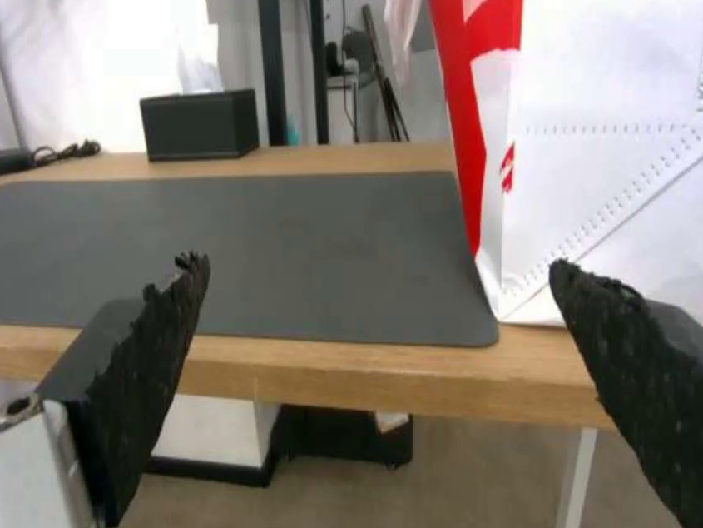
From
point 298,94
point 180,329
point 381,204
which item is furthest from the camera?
point 298,94

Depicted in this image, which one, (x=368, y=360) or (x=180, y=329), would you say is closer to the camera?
(x=180, y=329)

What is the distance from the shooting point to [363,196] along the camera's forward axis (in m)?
0.55

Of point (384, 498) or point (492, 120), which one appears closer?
point (492, 120)

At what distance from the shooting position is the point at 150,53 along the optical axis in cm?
90.8

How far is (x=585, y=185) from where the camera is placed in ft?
0.76

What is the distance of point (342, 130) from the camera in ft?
6.56

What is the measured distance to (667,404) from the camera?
8.5cm

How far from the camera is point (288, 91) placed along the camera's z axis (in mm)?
1336

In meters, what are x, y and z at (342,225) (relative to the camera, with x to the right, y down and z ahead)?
(-0.011, -0.032, 0.459)

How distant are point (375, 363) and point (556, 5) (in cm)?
18.0

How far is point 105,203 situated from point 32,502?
0.62 m

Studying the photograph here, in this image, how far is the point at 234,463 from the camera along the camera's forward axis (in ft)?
4.06

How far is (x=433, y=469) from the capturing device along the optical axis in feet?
4.08

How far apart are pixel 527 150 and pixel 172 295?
0.21 meters

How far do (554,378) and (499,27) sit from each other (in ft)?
0.50

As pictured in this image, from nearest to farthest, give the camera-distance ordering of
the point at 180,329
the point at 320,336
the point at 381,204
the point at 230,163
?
1. the point at 180,329
2. the point at 320,336
3. the point at 381,204
4. the point at 230,163

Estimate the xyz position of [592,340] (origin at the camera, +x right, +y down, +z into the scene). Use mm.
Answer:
(63, 15, 107)

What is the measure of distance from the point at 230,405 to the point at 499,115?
3.644ft

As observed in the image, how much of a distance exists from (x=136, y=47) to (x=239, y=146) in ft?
1.11

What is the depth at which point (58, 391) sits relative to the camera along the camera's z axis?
0.241ft

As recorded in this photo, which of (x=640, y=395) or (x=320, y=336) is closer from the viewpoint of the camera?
(x=640, y=395)

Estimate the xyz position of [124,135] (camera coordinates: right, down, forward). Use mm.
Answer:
(-550, -233, 971)
